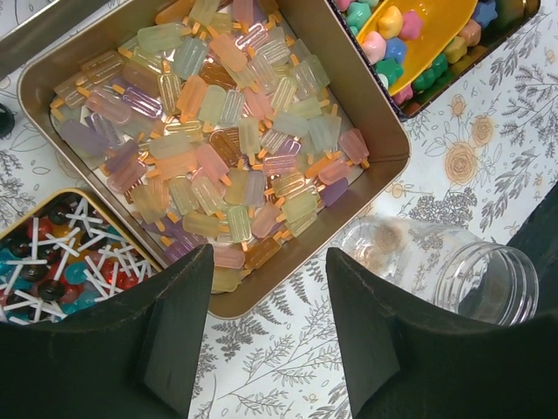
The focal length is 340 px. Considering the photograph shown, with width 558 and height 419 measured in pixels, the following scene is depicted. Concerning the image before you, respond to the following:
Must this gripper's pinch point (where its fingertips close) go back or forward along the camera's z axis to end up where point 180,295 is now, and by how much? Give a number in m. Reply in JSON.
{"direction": "back", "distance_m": 0.051}

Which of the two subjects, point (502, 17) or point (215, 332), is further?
point (502, 17)

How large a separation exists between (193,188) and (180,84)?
73 millimetres

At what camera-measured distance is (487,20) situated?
302 mm

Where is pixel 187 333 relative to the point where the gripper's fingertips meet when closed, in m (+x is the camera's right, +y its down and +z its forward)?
(-0.025, 0.020, -0.041)

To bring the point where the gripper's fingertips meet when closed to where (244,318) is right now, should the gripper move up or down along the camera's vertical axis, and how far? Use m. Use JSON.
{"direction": "down", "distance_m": 0.068}

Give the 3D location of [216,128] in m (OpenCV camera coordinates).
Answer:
(-0.041, -0.062, 0.252)

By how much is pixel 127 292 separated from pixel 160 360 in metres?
0.02

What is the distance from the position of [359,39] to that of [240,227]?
16.7cm

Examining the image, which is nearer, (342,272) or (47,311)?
(342,272)

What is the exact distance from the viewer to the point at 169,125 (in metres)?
0.24

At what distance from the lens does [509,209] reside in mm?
357

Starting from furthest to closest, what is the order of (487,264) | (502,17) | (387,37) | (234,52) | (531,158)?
1. (531,158)
2. (502,17)
3. (387,37)
4. (234,52)
5. (487,264)

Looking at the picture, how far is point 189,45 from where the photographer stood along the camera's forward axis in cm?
23.3

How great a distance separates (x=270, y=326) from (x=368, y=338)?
0.697ft

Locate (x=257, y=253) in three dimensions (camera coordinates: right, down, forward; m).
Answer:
(-0.011, 0.031, 0.264)

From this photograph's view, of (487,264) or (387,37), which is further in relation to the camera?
(387,37)

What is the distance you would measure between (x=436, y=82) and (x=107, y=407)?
1.016 ft

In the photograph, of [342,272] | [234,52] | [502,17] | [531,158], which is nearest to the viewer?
[342,272]

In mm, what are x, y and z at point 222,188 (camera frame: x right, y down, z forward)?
(-36, -17, 253)

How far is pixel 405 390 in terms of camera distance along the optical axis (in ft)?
0.21

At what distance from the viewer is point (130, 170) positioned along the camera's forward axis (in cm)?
23.2

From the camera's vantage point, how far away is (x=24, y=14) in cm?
21.5

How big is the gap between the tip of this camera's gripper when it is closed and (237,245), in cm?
11.8

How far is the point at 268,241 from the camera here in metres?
0.27

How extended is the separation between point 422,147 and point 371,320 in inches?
10.83

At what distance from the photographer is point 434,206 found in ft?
1.07
